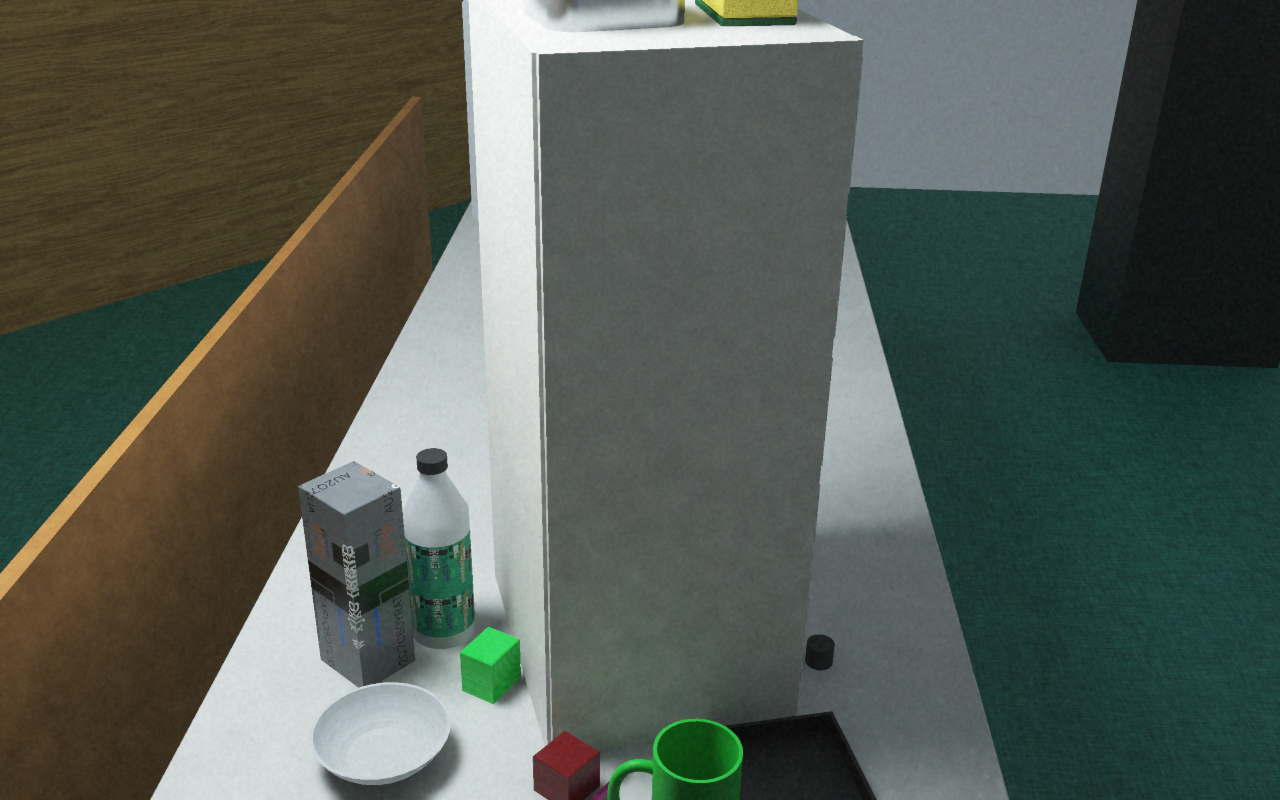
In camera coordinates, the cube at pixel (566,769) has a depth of 108cm.
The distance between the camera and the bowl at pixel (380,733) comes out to 116cm.
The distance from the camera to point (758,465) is 105cm.
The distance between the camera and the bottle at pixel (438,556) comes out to 123cm.
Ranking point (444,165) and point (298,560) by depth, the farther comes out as point (444,165).
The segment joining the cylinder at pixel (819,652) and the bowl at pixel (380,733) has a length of 44cm.
